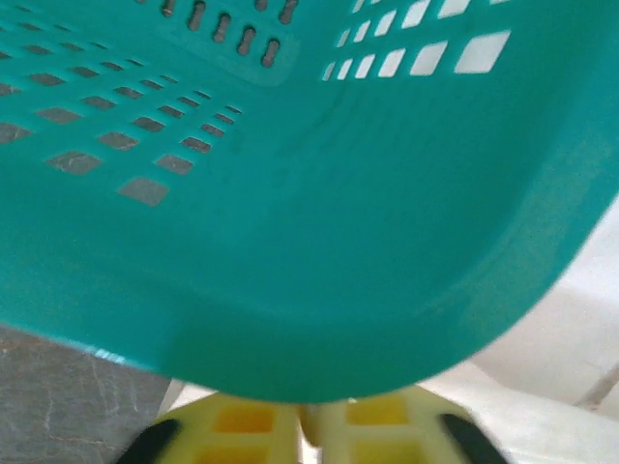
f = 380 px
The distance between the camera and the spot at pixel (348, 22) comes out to 0.127 m.
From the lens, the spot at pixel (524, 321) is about 0.170 m away.
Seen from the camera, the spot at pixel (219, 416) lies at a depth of 0.068 m.
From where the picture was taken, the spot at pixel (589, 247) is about 0.163 m away.
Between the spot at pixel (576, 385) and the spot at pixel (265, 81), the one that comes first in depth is the spot at pixel (265, 81).
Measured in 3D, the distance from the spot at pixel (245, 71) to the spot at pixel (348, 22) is 0.040 m.
